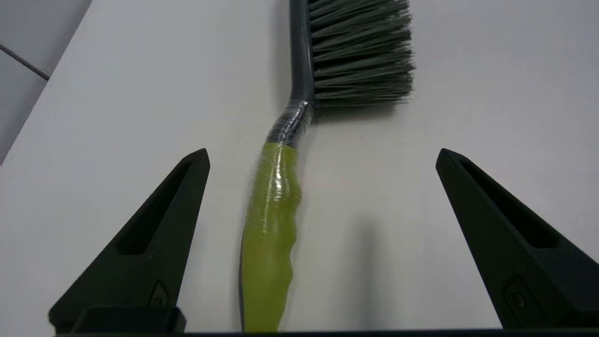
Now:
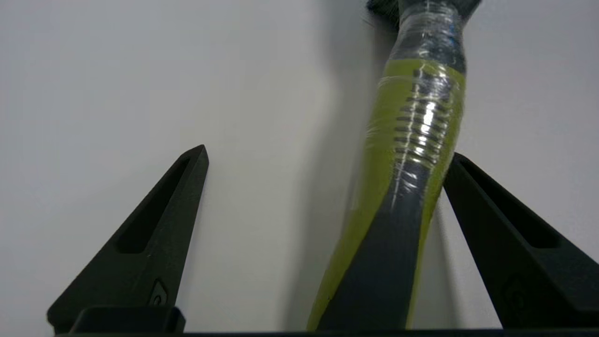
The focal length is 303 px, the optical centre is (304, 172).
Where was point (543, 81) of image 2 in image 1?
[463, 113]
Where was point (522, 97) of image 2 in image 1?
[443, 129]
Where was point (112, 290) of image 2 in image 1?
on the gripper
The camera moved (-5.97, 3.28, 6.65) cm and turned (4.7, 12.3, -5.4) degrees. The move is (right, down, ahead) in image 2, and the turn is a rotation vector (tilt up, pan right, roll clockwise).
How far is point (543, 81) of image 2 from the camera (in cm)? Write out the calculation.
In image 1: (463, 113)
Lens distortion: small
With the camera's turn undone = (463, 113) rotated by (-4.7, -12.3, 5.4) degrees = (389, 153)
Parallax in x = 389 - 543 = -154 px
Pixels from centre = 389 - 304 = 85 px
Depth = (focal length * move right - pixels from centre * move ahead) / parallax = (303 * (-5.97) - 85 * 6.65) / (-154) = (-1808.91 - 565.25) / (-154) = -2374.16 / (-154) = 15.4 cm
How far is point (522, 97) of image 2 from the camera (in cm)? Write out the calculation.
In image 1: (443, 129)
Lens distortion: small
With the camera's turn undone = (443, 129) rotated by (-4.7, -12.3, 5.4) degrees = (372, 166)
Parallax in x = 372 - 522 = -150 px
Pixels from centre = 372 - 304 = 68 px
Depth = (focal length * move right - pixels from centre * move ahead) / parallax = (303 * (-5.97) - 68 * 6.65) / (-150) = (-1808.91 - 452.2) / (-150) = -2261.11 / (-150) = 15.1 cm
